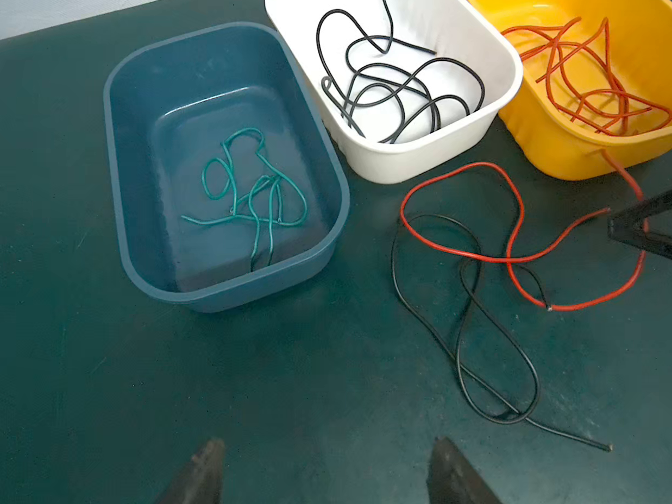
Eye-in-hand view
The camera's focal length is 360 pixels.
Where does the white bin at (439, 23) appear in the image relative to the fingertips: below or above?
In the image, the white bin at (439, 23) is above the fingertips.
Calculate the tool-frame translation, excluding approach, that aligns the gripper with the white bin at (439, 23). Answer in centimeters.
Aligning the claw with the white bin at (439, 23) in the gripper frame takes 12.5 cm right and 11.8 cm up.
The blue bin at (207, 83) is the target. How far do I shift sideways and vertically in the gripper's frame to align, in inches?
The alignment correction needed for the blue bin at (207, 83) in the gripper's own frame is 4.4 in left and 2.6 in up.
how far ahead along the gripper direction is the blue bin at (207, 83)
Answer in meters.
Only counting the approach direction, the blue bin at (207, 83) is forward of the fingertip plane by 0.347 m.
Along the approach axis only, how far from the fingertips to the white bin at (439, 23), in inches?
The forward distance from the fingertips along the gripper's pointing direction to the white bin at (439, 23) is 14.3 in.
